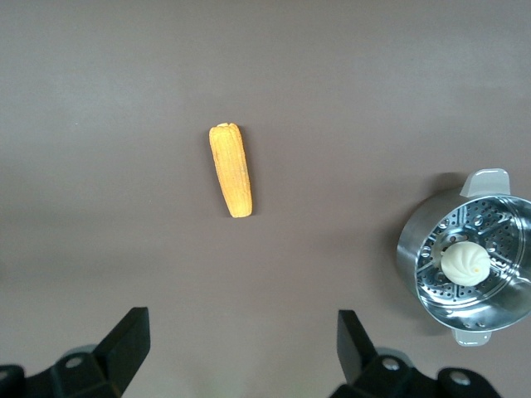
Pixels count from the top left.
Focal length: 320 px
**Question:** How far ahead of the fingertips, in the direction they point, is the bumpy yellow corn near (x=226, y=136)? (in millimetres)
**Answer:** 350 millimetres.

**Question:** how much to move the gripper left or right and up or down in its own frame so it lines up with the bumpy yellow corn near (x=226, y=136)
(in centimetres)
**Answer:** Left 5.0 centimetres; up 11.9 centimetres.

